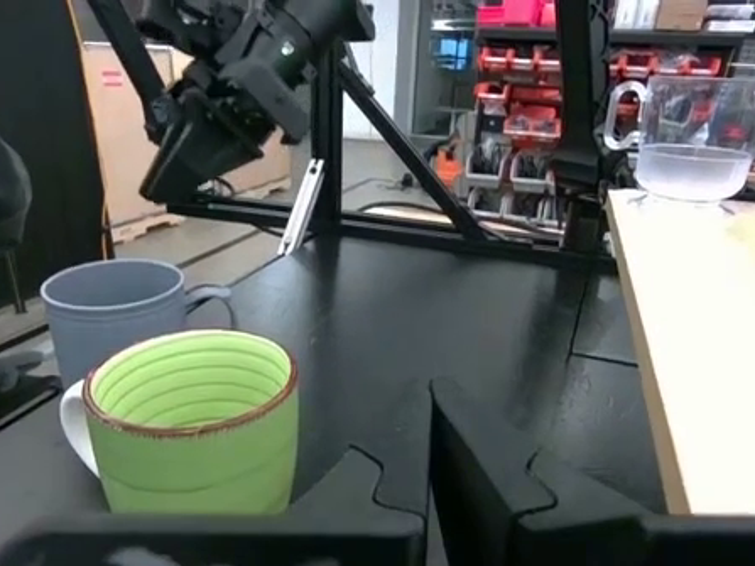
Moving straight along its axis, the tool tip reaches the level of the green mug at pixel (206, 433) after 8.8 centimetres.
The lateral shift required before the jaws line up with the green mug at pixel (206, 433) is 7.5 centimetres left.
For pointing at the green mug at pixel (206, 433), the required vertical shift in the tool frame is down.
